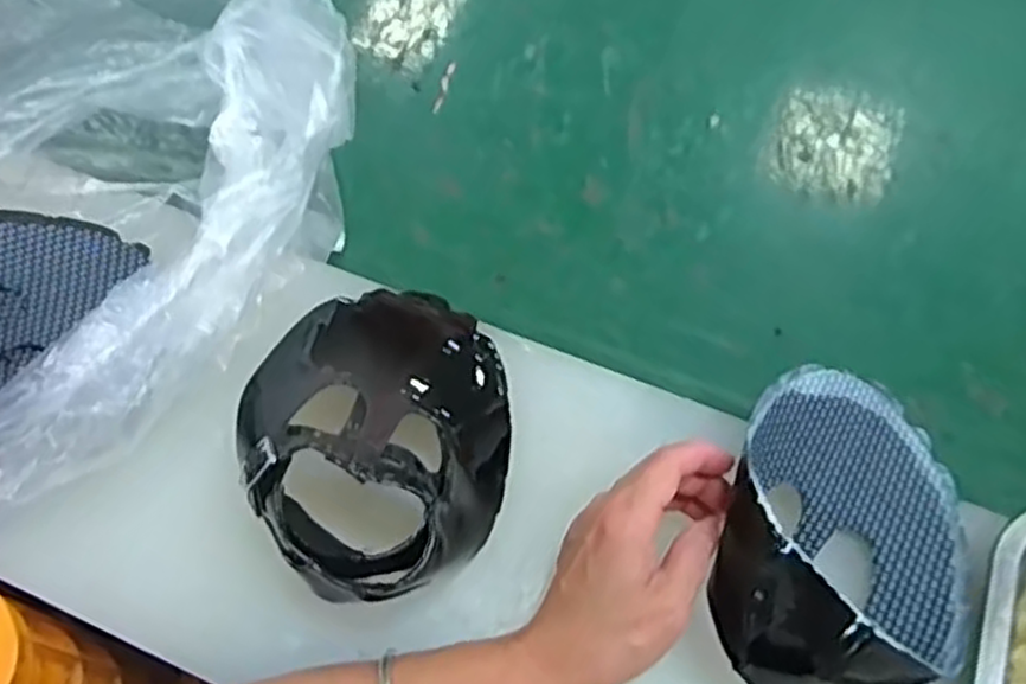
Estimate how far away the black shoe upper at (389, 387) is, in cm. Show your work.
Edge pixels: (377, 288), (377, 602)
Real span ≈ 16.4 cm
Span in the image = 602 - 288 = 314 px
Focal length ≈ 850 px
Depth = focal length × real span / span in the image = 850 × 16.4 / 314 = 44.4 cm
